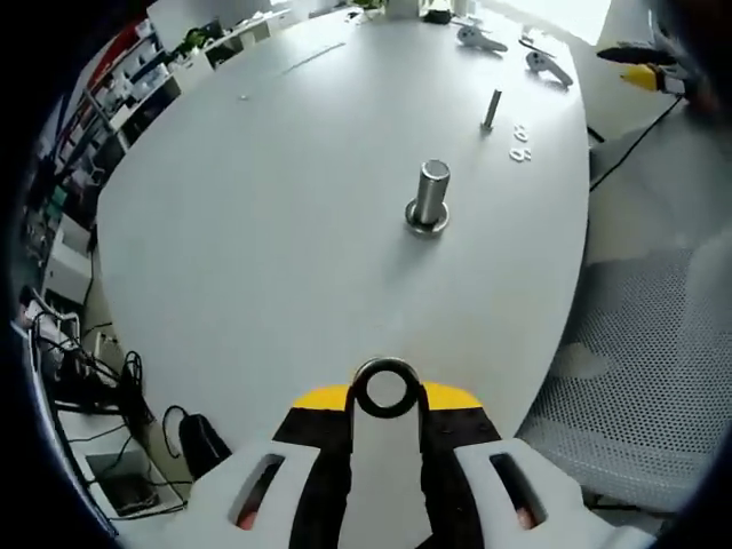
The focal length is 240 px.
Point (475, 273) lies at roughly 0.18 metres from the camera.
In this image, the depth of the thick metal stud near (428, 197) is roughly 0.15 metres.
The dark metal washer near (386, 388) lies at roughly 0.16 metres from the camera.
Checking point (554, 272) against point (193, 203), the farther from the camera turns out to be point (193, 203).
